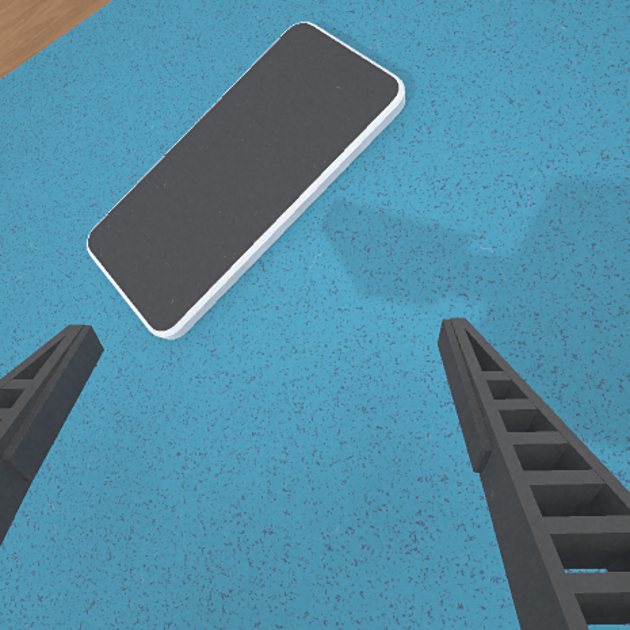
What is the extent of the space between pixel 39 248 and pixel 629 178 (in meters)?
0.250

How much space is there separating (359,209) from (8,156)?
0.646 ft

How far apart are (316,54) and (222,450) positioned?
0.167 metres

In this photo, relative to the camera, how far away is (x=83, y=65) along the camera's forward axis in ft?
0.759

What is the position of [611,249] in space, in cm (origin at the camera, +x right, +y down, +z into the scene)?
(9.9, -2.2, 13.6)

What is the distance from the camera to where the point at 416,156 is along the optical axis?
0.164 m

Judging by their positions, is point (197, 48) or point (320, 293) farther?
point (197, 48)

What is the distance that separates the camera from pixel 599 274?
13.5cm

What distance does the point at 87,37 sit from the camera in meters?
0.236

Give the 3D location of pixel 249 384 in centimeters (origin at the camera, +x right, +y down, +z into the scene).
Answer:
(-2.4, 2.6, 16.1)

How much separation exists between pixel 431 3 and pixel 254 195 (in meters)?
0.115

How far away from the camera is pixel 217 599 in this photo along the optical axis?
14.6 centimetres

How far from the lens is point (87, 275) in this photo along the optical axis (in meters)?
0.196

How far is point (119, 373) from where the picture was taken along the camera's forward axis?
0.179 metres

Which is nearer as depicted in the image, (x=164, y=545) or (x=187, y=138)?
(x=164, y=545)

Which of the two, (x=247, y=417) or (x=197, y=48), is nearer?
(x=247, y=417)

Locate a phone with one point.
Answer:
(243, 176)

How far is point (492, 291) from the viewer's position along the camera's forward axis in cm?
14.4
